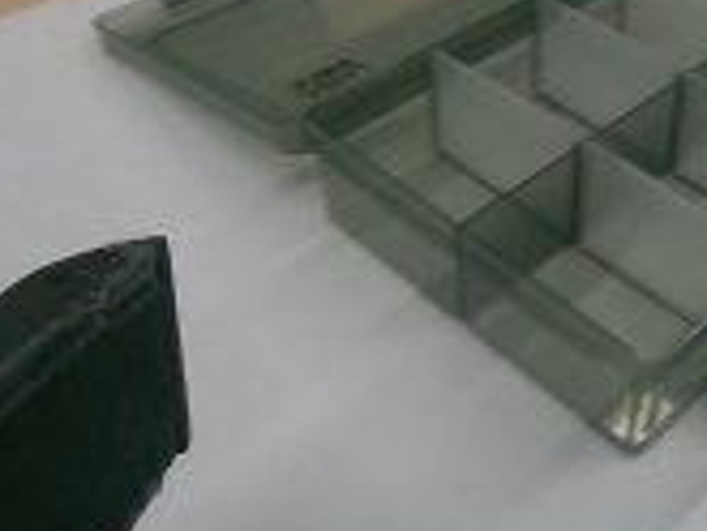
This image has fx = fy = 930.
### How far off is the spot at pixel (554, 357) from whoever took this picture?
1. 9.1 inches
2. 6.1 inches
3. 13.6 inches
1.

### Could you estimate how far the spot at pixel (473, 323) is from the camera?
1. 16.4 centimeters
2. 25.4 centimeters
2.

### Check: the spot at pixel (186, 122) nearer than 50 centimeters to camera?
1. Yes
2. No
1.

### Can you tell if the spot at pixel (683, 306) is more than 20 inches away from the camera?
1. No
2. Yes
1.

